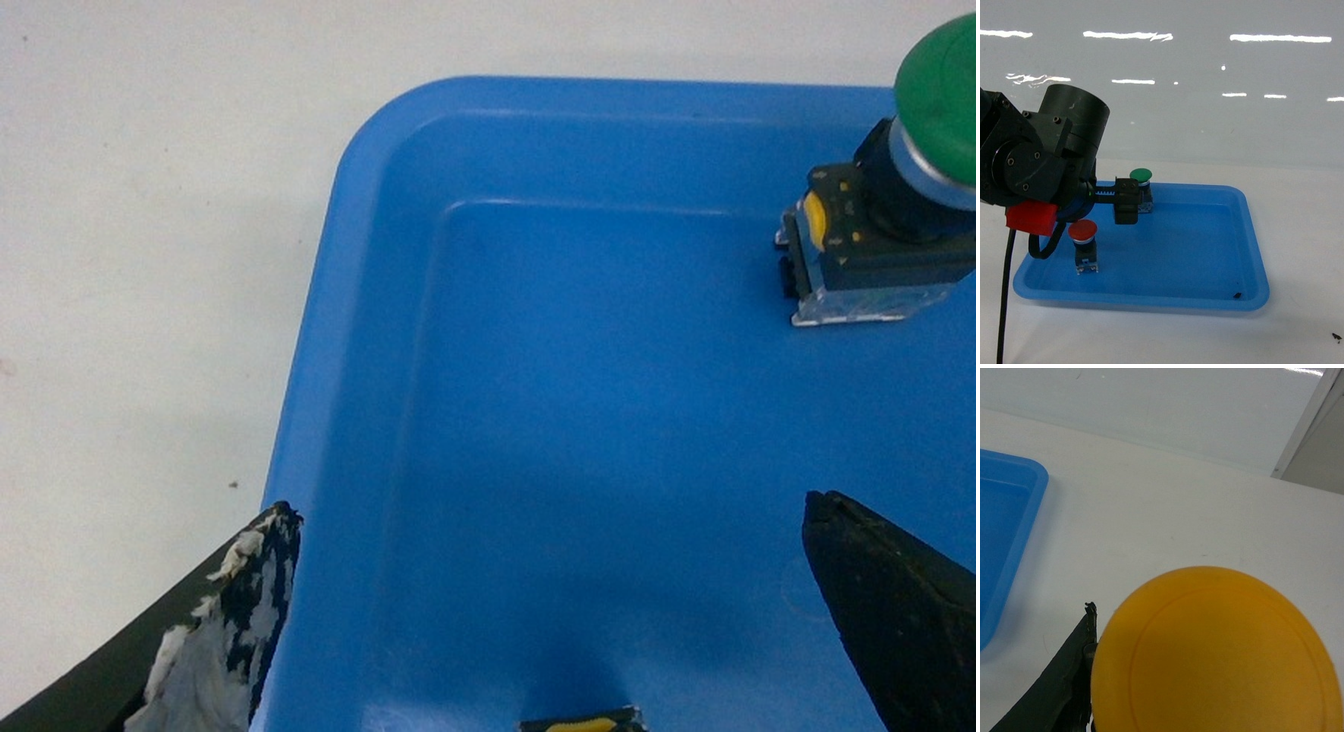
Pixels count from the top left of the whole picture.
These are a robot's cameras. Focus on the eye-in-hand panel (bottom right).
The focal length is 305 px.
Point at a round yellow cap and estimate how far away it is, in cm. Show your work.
Location: (1213, 655)
Edge pixels: (1097, 648), (1325, 648)
Apparent size = 1325 − 1097 = 228 px
True size ≈ 4.9 cm
Depth = focal length × true size / apparent size = 305 × 4.9 / 228 = 6.6 cm
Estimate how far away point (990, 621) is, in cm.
25.6
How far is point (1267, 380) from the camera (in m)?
0.45
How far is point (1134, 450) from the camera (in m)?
0.48
